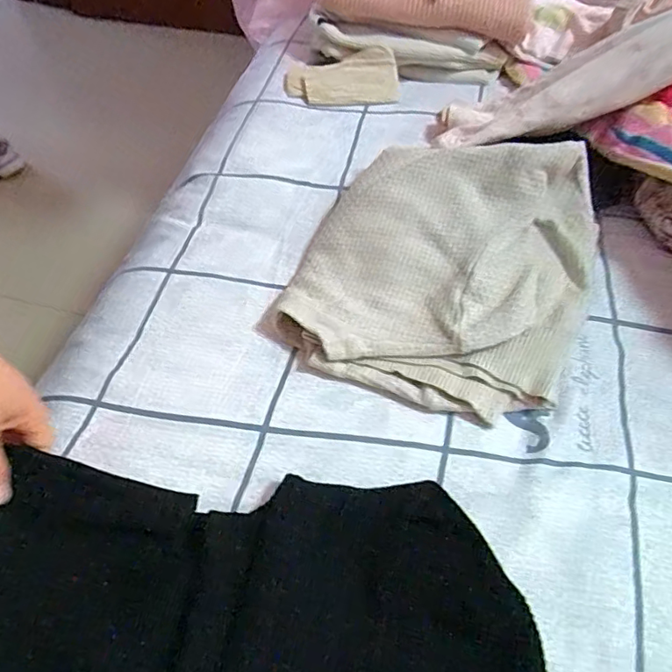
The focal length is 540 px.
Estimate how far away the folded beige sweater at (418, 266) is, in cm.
49.5
